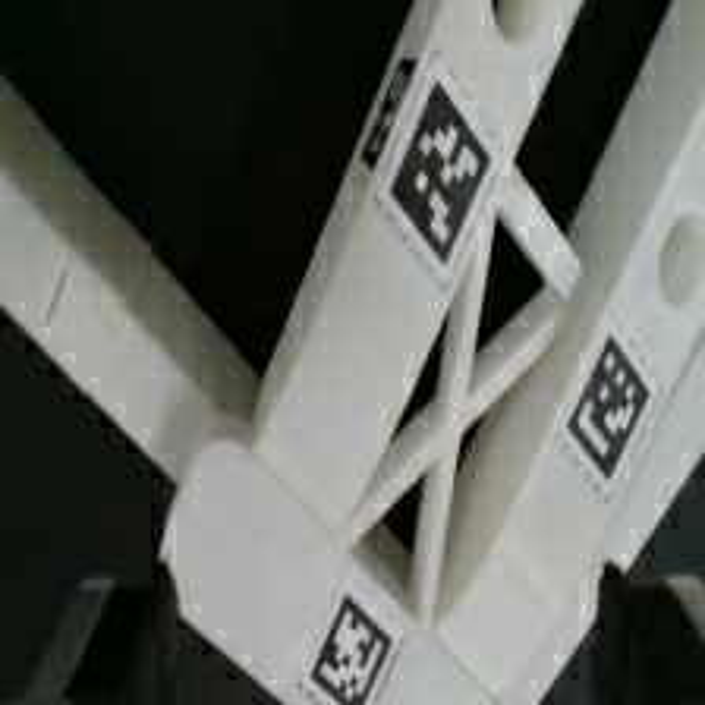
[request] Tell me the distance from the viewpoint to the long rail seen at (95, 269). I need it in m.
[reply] approx. 0.146 m
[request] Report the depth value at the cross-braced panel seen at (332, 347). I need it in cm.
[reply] approx. 14.0 cm
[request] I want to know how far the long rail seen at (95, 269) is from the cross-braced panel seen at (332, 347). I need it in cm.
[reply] approx. 7.1 cm
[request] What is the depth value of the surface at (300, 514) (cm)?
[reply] approx. 15.1 cm
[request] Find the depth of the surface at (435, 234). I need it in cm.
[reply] approx. 13.7 cm
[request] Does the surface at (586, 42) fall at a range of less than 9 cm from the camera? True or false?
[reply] false
